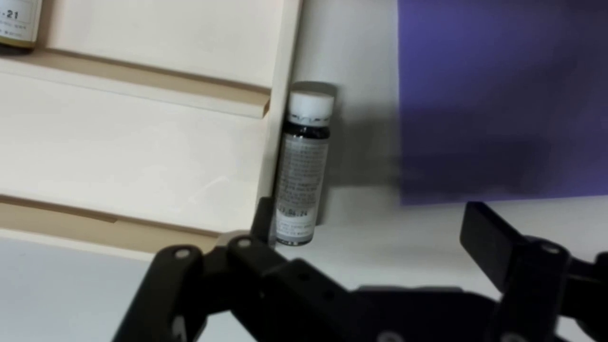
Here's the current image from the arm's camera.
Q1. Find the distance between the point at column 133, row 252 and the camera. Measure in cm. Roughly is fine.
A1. About 18 centimeters

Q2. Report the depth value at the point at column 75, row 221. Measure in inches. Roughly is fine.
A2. About 8 inches

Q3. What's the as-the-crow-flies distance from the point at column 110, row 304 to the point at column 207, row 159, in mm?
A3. About 122 millimeters

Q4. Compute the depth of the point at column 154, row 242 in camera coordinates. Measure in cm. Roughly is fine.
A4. About 19 centimeters

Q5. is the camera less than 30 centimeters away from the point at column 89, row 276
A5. Yep

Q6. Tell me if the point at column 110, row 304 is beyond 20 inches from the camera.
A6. Nope

